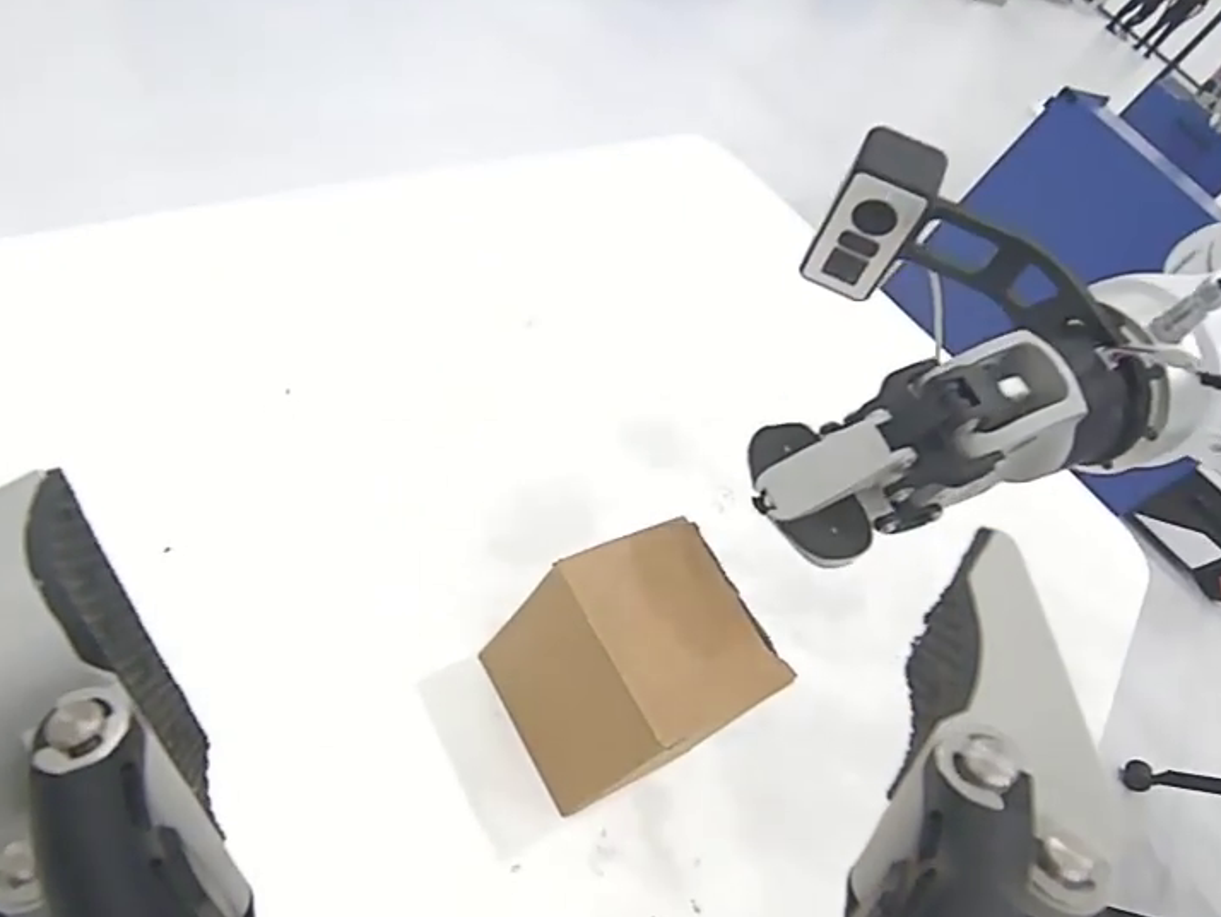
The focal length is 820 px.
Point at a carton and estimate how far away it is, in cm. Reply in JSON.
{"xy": [642, 688], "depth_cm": 30.0}
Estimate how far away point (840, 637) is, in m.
0.483
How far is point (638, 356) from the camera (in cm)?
56.1
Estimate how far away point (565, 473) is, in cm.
46.4
